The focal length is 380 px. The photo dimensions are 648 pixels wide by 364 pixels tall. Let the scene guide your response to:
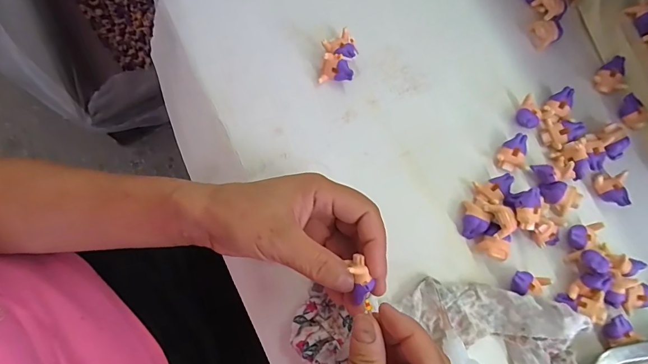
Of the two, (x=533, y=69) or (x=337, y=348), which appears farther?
(x=533, y=69)

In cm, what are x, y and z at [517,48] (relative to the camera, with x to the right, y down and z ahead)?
(18.2, -12.6, 36.1)

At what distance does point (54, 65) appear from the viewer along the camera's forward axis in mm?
1125

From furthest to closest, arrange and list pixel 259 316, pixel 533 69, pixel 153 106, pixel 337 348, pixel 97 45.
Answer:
pixel 97 45
pixel 153 106
pixel 533 69
pixel 259 316
pixel 337 348

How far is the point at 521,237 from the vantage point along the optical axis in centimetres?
31.7

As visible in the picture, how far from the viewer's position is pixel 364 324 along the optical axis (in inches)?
8.88

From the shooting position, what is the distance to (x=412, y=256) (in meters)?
0.310

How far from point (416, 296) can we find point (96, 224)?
0.249m

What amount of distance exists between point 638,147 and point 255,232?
1.097 ft

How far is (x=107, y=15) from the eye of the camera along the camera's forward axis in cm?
110.7

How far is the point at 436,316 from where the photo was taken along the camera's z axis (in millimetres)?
289

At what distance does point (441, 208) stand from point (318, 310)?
132 mm

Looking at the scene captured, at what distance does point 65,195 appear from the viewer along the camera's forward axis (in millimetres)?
289

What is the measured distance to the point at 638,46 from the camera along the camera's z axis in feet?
1.140

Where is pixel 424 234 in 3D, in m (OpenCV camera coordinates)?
(0.083, 0.044, 0.316)

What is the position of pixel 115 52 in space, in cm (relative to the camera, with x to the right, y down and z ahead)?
(-60.0, -37.3, 109.9)

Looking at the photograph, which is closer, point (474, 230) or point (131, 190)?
point (131, 190)

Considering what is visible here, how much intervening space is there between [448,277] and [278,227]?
152mm

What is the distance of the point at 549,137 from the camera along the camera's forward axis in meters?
0.332

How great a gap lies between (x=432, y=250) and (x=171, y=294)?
0.778ft

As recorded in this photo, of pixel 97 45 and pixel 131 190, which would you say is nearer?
pixel 131 190

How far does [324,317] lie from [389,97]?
0.192m

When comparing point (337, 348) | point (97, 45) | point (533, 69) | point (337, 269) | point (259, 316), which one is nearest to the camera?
point (337, 269)
